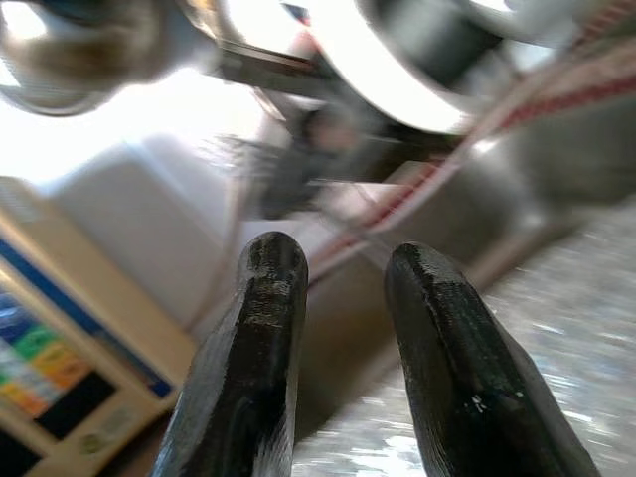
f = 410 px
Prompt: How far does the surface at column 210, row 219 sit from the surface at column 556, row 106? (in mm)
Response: roughly 419 mm

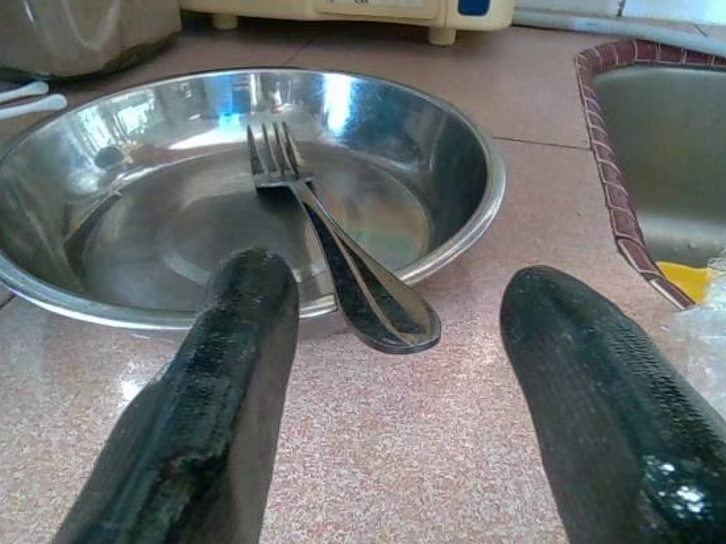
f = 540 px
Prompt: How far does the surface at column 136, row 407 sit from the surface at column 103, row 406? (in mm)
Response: roughly 88 mm

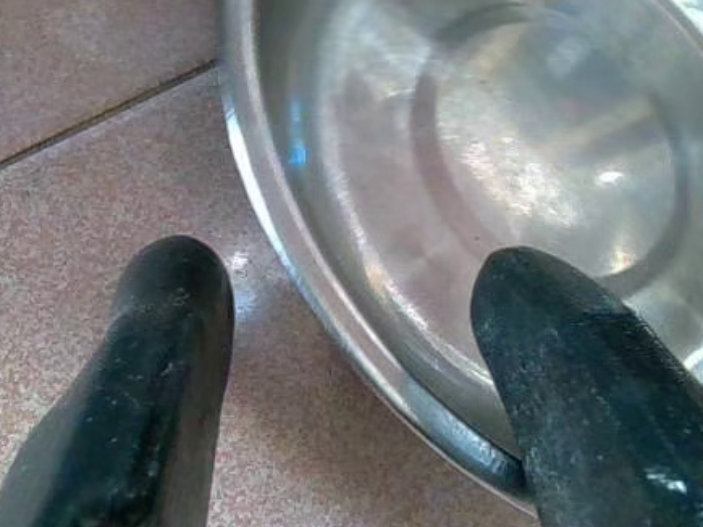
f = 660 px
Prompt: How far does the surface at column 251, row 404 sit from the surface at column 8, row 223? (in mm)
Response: roughly 52 mm

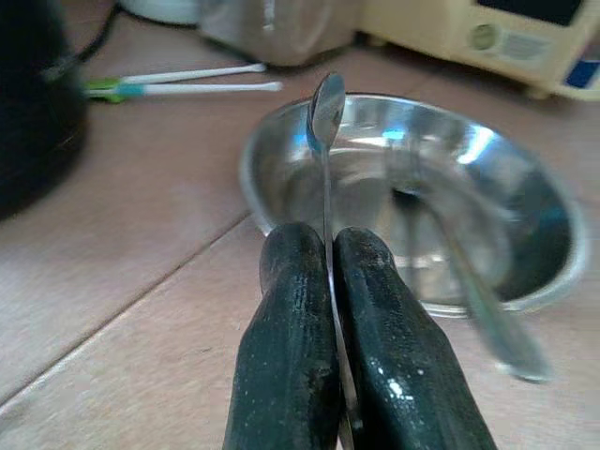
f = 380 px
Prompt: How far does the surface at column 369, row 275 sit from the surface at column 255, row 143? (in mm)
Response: roughly 140 mm

